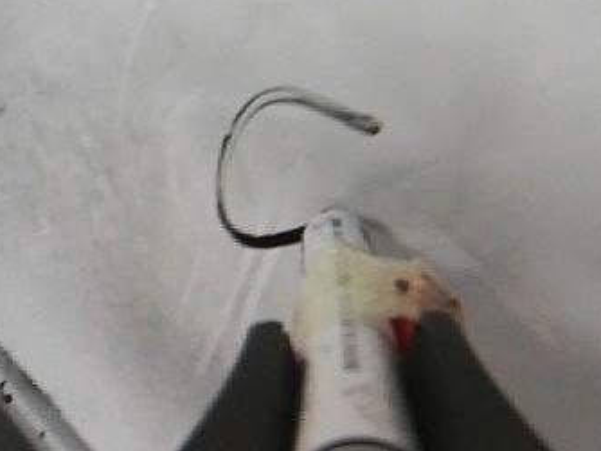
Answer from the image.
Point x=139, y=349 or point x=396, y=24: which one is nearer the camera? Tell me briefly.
Point x=396, y=24, I think.
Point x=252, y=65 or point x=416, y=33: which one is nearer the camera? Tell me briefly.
Point x=416, y=33, I think.
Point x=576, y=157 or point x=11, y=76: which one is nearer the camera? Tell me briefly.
Point x=576, y=157, I think.
